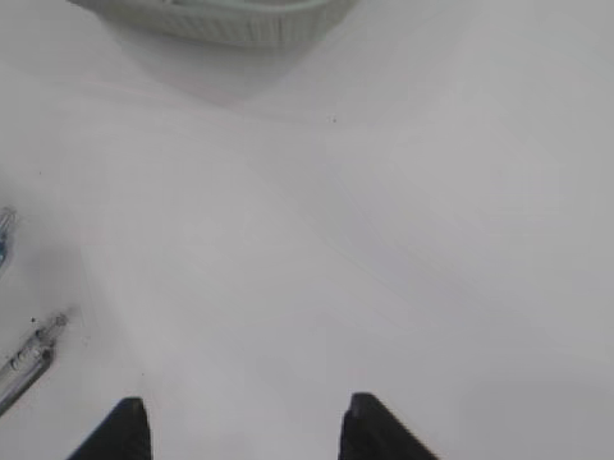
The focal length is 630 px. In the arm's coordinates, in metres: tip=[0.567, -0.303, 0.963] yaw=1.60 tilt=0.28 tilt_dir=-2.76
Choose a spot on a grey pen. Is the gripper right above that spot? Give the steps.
Grey pen: pixel (32, 360)
Spot straight below the gripper: (271, 275)
Offset right in the image ≈ -0.112 m
Offset up in the image ≈ -0.040 m
Image right, in the arm's axes = (cos(yaw), sin(yaw)) = (cos(1.60), sin(1.60)) = (-0.029, 1.000)
Image up, in the arm's axes = (-sin(yaw), cos(yaw)) = (-1.000, -0.029)
Move = offset right * image right + offset up * image up = -0.112 * (-0.029, 1.000) + (-0.040) * (-1.000, -0.029) = (0.043, -0.111) m
New position = tip + move = (0.567, -0.303) + (0.043, -0.111) = (0.610, -0.414) m
Distance to move = sqrt(0.043^2 + (-0.111)^2) = 0.119 m
Lined up (within 0.02 m)? 0.119 >= 0.02, so no
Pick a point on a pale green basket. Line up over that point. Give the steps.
Pale green basket: pixel (232, 22)
Spot straight below the gripper: (271, 275)
Offset right in the image ≈ -0.012 m
Offset up in the image ≈ 0.096 m
Image right, in the arm's axes = (cos(yaw), sin(yaw)) = (cos(1.60), sin(1.60)) = (-0.029, 1.000)
Image up, in the arm's axes = (-sin(yaw), cos(yaw)) = (-1.000, -0.029)
Move = offset right * image right + offset up * image up = -0.012 * (-0.029, 1.000) + 0.096 * (-1.000, -0.029) = (-0.096, -0.015) m
New position = tip + move = (0.567, -0.303) + (-0.096, -0.015) = (0.471, -0.318) m
Distance to move = sqrt((-0.096)^2 + (-0.015)^2) = 0.097 m
Lined up before moving (within 0.02 m)? 0.097 >= 0.02, so no
